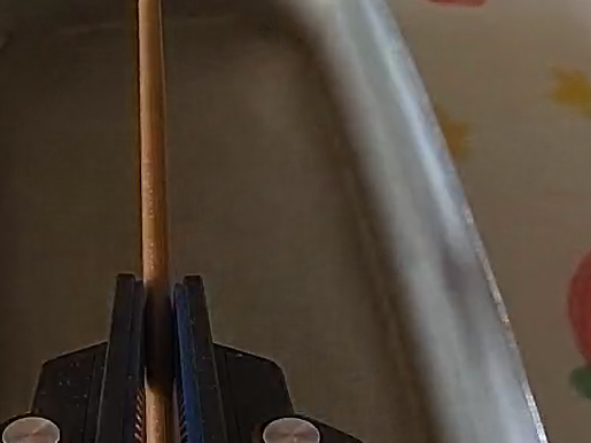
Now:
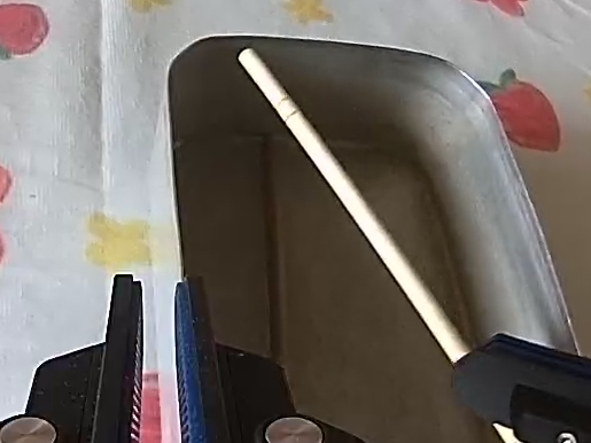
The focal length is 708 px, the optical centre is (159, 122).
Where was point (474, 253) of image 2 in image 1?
[361, 131]
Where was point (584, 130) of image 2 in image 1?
out of view
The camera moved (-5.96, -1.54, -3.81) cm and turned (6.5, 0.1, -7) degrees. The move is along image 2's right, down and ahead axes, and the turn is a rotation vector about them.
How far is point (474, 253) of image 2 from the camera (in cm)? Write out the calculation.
Match in image 1: (361, 131)
Lens distortion: too large to triangulate
Depth ≈ 24.3 cm
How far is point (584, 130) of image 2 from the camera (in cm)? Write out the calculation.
Match in image 1: out of view, so can't triangulate
Depth ≈ 31.9 cm
